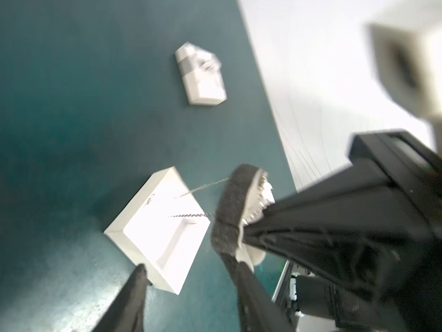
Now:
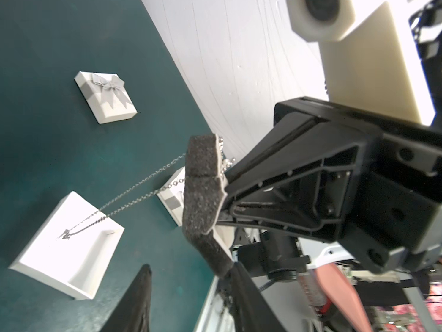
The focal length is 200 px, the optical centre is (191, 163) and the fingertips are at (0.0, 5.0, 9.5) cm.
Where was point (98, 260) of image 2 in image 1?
[176, 248]
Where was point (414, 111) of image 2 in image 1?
out of view
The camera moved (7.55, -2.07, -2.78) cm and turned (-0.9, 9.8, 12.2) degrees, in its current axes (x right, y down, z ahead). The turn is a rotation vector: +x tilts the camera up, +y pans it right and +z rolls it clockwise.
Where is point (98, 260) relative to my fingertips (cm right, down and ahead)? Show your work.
Match in image 1: (176, 248)
Lens distortion: small
With the camera's turn undone = (176, 248) rotated by (0.9, -9.8, -12.2) degrees = (160, 251)
Disparity in x = 160 - 98 = 62 px
Pixels from centre = 160 - 191 = -31 px
Depth = (focal length · move right - pixels from centre · move ahead) / disparity = (200 · 7.55 - (-31) · (-2.78)) / 62 = (1510 - 86.18) / 62 = 1423.82 / 62 = 23.0 cm
Right of the camera ≈ -10.6 cm
Down from the camera ≈ 10.4 cm
Offset = (right, down, depth) - fingertips = (-10.6, 10.4, 23.0) - (0.0, 5.0, 9.5) = (-10.6, 5.4, 13.5) cm
Between the fingers? no
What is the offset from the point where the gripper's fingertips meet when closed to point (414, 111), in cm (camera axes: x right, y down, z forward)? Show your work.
Match in image 1: out of view, so can't triangulate
Depth ≈ 8.4 cm
Right of the camera ≈ 9.4 cm
Down from the camera ≈ -2.0 cm
Offset = (right, down, depth) - fingertips = (9.4, -2.0, 8.4) - (0.0, 5.0, 9.5) = (9.4, -7.0, -1.1) cm
Between the fingers? no
